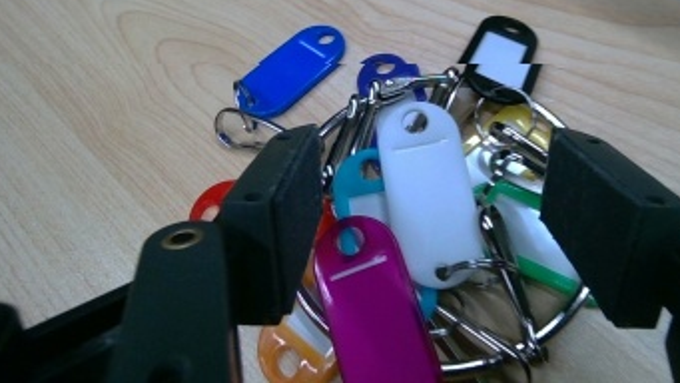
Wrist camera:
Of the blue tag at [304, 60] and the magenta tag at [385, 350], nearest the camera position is the magenta tag.
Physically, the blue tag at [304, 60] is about 4.6 cm in length.
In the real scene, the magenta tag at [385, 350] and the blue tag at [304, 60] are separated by 10.4 cm, point to point.
